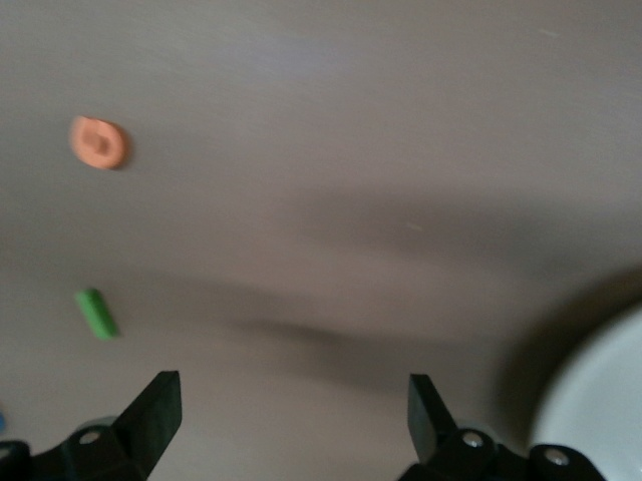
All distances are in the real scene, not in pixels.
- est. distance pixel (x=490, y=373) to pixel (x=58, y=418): 0.286 meters.
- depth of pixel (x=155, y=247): 0.224 meters.
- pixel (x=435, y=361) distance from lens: 0.222 meters.
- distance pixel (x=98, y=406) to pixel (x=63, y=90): 0.200 meters.
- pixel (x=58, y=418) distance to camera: 0.266 meters.
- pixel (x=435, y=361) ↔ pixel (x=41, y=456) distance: 0.184 meters.
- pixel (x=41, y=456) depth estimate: 0.106 meters.
